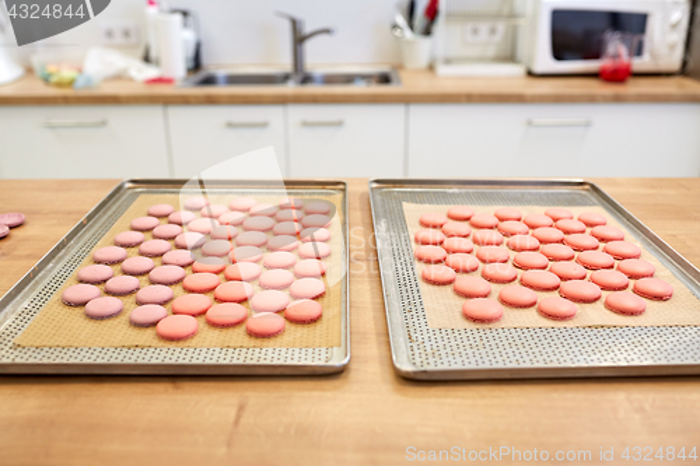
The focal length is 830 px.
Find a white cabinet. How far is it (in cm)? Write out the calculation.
Pixel: (346, 140)
Opposite edges: (289, 140), (403, 140)
Span in the image = 403 - 289 = 114 px
Physical span ≈ 37.8 cm
Distance = focal length × physical span / span in the image = 830 × 37.8 / 114 = 275.2 cm
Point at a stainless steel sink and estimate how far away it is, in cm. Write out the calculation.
Pixel: (289, 77)
Opposite edges: (182, 83), (398, 77)
Span in the image = √((398 - 182)² + (83 - 77)²) = 216 px
Physical span ≈ 82.4 cm
Distance = focal length × physical span / span in the image = 830 × 82.4 / 216 = 316.6 cm
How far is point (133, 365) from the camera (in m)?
1.30
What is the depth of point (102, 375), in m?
1.31
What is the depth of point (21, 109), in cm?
271.4
